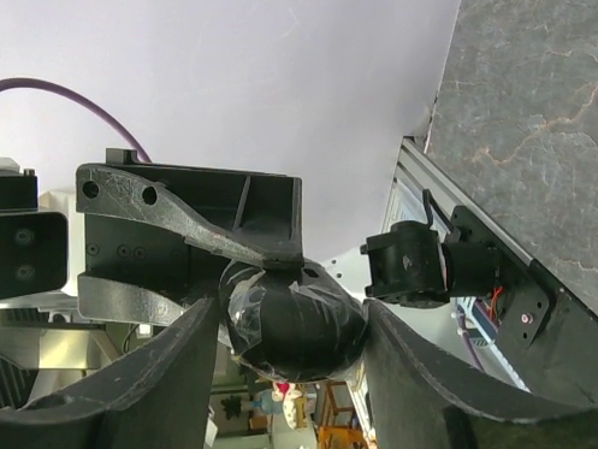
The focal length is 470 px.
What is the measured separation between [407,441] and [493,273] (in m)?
0.469

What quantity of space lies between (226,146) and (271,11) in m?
0.204

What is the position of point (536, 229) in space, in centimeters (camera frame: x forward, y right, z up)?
(47.8, 24.1, -0.5)

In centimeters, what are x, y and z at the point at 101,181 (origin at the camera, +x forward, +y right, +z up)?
(20.5, -8.6, 1.9)

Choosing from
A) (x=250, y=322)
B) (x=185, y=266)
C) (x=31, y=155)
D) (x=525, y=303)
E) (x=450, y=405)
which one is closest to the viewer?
(x=450, y=405)

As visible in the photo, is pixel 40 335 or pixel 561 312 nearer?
pixel 561 312

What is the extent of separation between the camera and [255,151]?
2.459ft

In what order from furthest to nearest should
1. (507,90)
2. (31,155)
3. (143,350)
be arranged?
(31,155) > (507,90) > (143,350)

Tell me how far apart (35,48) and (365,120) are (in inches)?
18.84

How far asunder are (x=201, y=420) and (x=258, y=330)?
0.026 meters

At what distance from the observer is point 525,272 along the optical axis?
0.478m

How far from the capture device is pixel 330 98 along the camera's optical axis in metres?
0.730

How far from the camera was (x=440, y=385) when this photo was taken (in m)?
0.077

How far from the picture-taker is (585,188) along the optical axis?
1.369 ft

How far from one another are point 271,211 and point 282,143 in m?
0.554

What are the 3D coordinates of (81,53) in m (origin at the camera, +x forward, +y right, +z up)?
(0.632, -0.292, 0.229)

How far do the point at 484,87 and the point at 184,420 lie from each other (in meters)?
0.572

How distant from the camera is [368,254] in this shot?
0.510 m

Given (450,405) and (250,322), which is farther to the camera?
(250,322)

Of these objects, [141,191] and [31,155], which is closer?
[141,191]

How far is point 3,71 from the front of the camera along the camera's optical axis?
0.624 m

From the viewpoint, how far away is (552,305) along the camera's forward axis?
0.446 meters

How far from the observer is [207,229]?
0.170m
